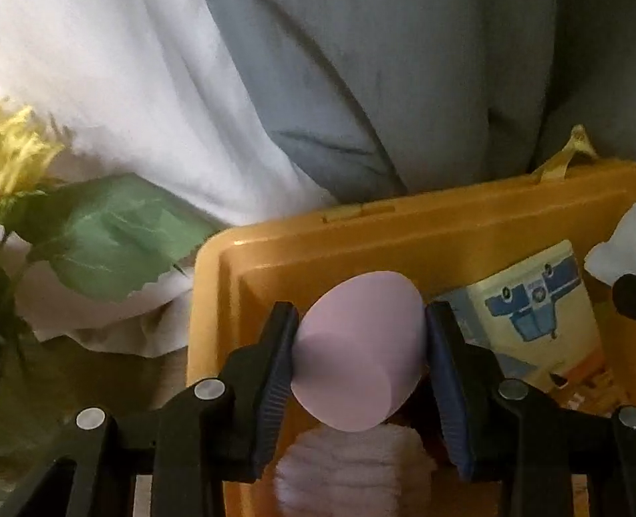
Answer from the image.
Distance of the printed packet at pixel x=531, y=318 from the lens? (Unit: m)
0.238m
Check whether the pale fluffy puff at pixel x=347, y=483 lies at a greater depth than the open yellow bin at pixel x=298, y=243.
No
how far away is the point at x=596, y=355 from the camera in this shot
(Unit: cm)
23.2cm
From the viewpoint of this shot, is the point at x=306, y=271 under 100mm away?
No
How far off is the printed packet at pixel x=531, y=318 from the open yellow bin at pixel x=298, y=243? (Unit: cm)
15.6cm
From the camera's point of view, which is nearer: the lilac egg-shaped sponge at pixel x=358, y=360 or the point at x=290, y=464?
The lilac egg-shaped sponge at pixel x=358, y=360
